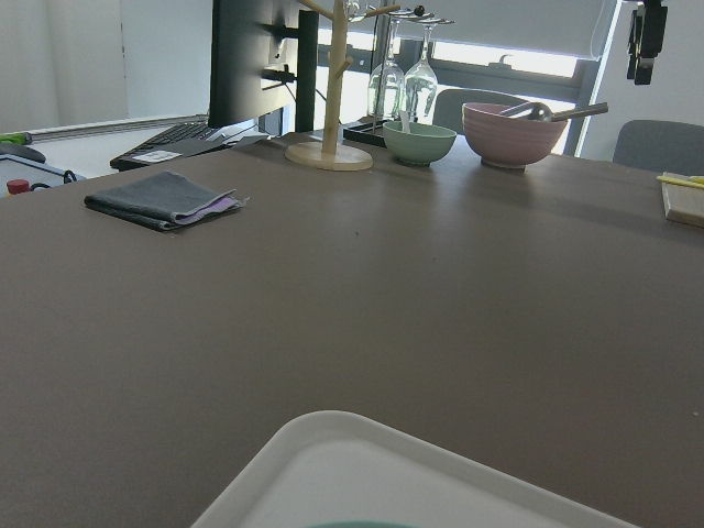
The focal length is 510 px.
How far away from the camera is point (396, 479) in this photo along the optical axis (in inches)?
10.10

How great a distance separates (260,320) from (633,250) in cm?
47.6

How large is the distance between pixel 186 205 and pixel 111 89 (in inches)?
77.54

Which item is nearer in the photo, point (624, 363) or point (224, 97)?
point (624, 363)

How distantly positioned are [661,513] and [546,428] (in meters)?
0.070

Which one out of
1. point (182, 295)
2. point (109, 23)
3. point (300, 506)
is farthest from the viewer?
point (109, 23)

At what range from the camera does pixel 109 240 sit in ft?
1.589

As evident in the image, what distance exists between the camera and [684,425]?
0.325 metres

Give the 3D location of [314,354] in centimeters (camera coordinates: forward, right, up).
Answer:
(35.1, -2.6, -6.0)

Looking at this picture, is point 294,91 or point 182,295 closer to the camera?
point 182,295

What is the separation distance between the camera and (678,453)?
0.300 meters

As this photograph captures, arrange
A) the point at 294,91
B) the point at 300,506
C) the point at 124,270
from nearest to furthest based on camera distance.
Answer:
the point at 300,506 → the point at 124,270 → the point at 294,91

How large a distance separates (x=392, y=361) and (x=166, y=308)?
0.174m

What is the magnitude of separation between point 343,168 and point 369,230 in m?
0.265

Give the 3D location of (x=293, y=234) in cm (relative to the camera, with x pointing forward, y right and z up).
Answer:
(54.5, -6.3, 3.4)

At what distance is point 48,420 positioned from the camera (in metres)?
0.270

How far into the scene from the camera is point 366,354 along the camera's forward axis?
35.8 centimetres

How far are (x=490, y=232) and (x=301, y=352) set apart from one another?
0.351m

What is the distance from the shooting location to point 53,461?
0.810 ft

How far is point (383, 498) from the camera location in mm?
245

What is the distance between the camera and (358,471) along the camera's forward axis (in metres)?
0.259

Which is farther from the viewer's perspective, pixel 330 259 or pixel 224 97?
pixel 224 97

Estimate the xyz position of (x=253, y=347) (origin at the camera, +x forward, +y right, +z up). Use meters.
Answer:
(0.352, -0.068, -0.055)
